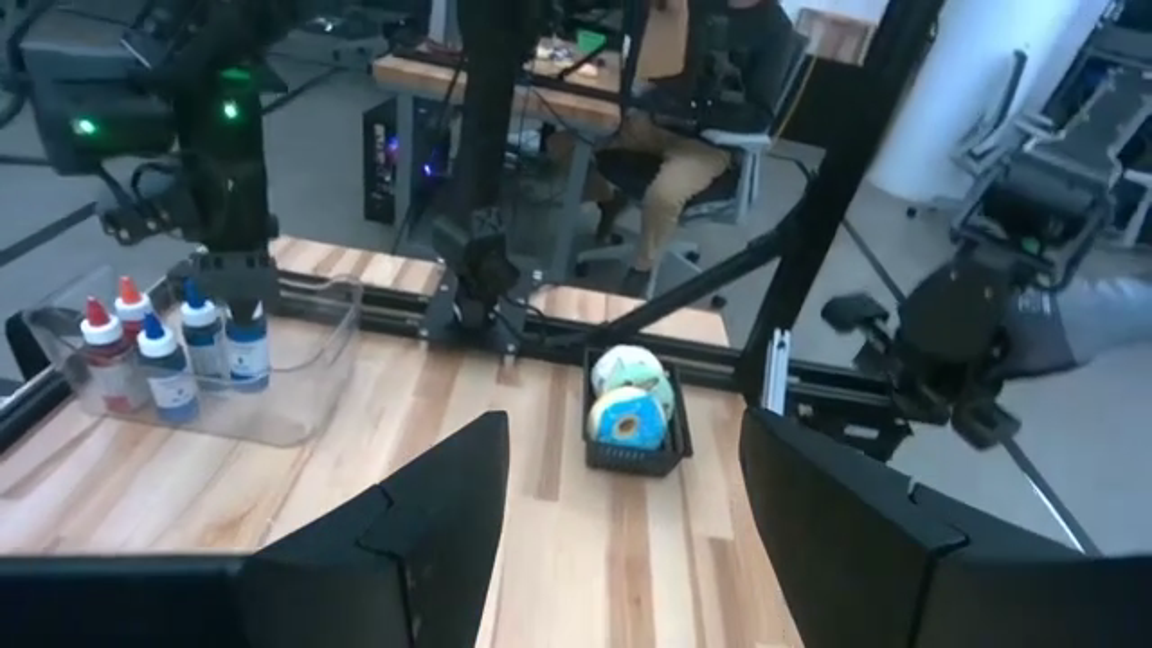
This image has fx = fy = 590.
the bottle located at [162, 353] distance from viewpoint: 52 cm.
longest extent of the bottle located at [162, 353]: 11 cm.
